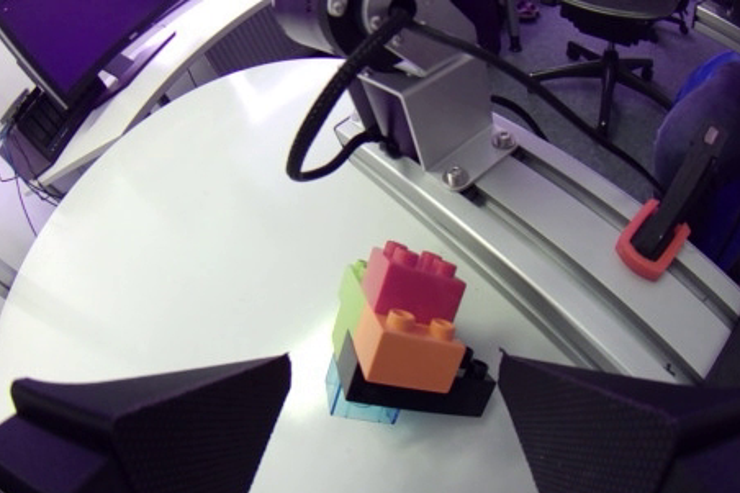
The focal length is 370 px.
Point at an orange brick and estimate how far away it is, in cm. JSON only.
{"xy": [411, 352], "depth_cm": 12.1}
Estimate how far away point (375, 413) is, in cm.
15.7
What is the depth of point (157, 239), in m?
0.32
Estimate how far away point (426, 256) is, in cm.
14.1
